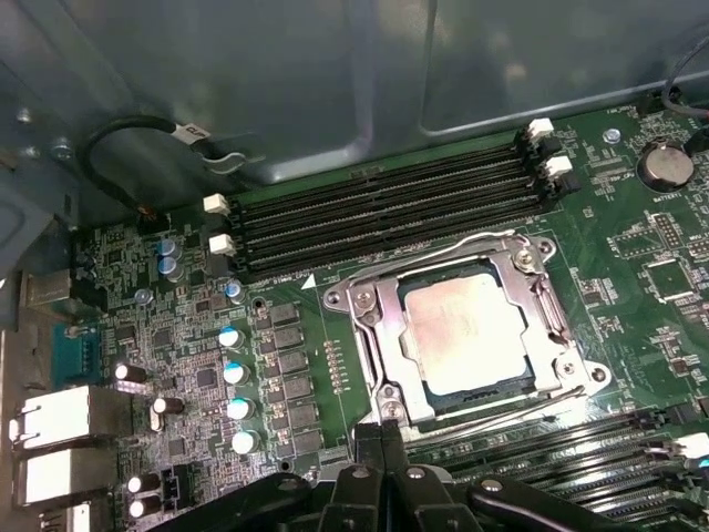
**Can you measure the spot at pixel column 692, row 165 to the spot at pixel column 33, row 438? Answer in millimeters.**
283

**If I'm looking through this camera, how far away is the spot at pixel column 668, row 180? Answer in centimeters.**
19.2

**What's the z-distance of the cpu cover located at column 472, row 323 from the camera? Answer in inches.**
6.8

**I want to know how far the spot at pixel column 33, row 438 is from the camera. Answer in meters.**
0.147

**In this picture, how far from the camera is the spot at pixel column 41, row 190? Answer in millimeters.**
151

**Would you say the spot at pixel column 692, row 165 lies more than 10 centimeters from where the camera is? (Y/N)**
Y

